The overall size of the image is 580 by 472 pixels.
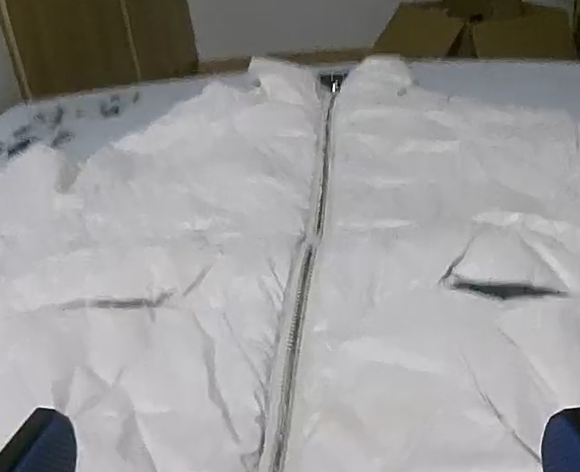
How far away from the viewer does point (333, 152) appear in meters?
0.489

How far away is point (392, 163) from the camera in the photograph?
0.465m

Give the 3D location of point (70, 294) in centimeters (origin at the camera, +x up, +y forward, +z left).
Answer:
(-3.8, 35.8, 15.0)

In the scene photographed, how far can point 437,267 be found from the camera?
330 mm

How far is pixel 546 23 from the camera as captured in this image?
54.29 inches

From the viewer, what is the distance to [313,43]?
2.017 m

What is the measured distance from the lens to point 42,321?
34.0cm

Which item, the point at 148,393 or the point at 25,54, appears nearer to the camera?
the point at 148,393

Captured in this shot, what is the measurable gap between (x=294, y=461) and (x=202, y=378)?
0.073 metres

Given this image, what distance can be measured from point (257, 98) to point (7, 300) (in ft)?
1.047

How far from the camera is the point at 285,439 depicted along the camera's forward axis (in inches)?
10.44

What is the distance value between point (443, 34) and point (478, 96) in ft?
2.728

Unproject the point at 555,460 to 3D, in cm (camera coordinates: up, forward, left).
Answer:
(-4.6, 9.9, -5.5)

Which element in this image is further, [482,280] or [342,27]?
[342,27]

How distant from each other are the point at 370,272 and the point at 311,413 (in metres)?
0.096

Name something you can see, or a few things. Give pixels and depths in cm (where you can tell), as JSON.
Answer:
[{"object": "surface stand boxes", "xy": [476, 20]}, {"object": "white jacket", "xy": [313, 307], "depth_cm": 32.2}]

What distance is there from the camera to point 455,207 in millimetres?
399

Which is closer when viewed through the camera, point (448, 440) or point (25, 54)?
point (448, 440)
